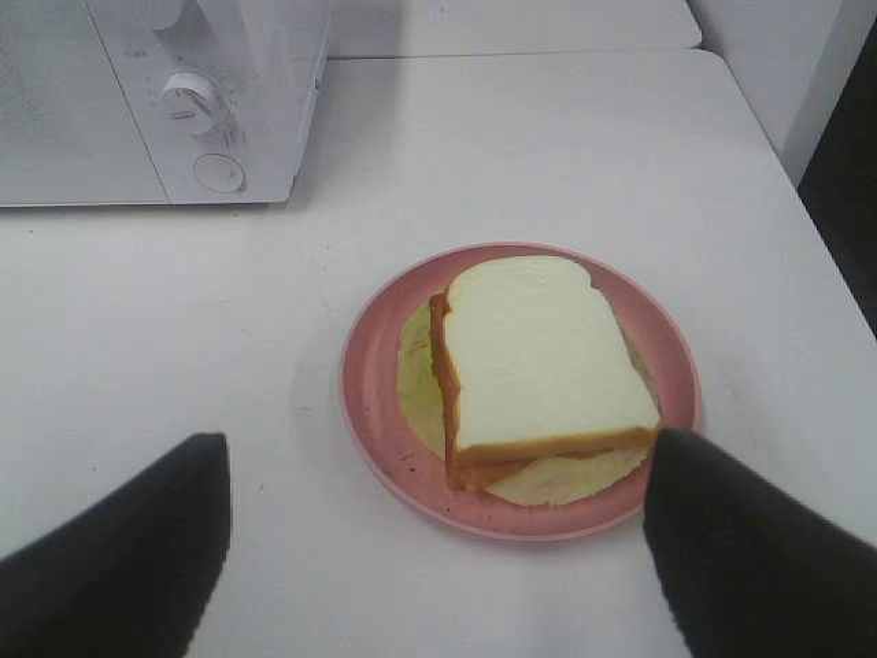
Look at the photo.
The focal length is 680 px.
Query: how far from the round button located at [217, 172] are the gripper tips right now
Answer in centimetres. Return JSON.
Result: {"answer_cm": 43.9}
Query: I need to point straight at the microwave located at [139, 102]. How much left/right, how much up/down, in centimetres? Return JSON. Count right and down as positive.
Result: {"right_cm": -19.4, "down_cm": -3.2}
Query: how far do the fingers have to go forward to get to the round white dial located at [193, 108]
Answer in centimetres. Return JSON.
Result: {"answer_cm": 36.6}
Query: Horizontal and vertical move so the jaws point at the round white dial located at [193, 108], in centimetres? Return JSON. Positive means right and down.
Result: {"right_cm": -15.2, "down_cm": -3.0}
Query: how much further forward from fingertips to the microwave
Answer in centimetres. Return JSON.
Result: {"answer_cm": 38.5}
